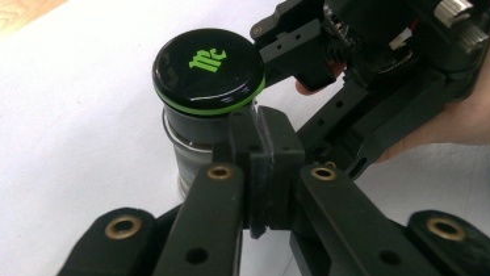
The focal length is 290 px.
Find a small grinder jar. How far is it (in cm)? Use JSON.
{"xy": [208, 65], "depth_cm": 10.4}
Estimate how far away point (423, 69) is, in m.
0.10
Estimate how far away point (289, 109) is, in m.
0.23
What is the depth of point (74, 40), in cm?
25.3
